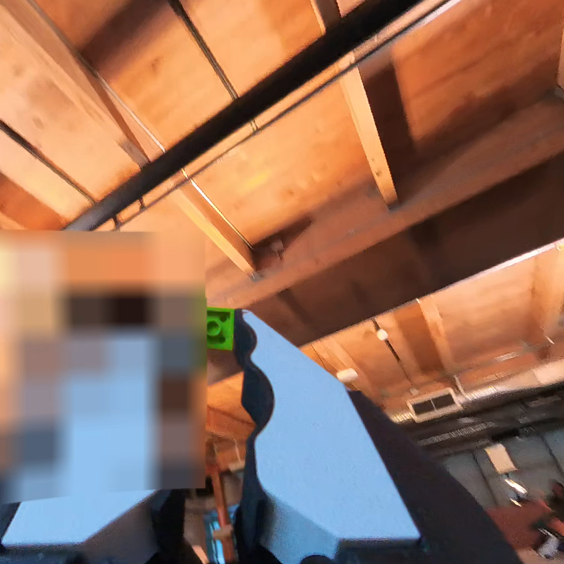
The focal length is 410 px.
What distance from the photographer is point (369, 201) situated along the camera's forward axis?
11.871 ft

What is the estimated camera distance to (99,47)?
7.417 feet

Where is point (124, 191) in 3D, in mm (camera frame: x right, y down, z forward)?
(-974, -520, 2459)

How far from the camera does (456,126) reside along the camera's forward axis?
3.38 meters

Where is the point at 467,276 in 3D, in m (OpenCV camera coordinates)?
(1.207, 0.017, 3.013)

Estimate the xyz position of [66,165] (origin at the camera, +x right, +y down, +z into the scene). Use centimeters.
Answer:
(-143.1, -74.1, 263.3)

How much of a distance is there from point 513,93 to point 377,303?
1.65 meters

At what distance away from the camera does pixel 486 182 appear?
3257mm

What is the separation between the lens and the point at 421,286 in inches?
123.19

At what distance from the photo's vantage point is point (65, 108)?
2.39m

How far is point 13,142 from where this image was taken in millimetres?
2415

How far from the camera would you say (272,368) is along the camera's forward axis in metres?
0.10

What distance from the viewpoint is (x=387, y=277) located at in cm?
328.1
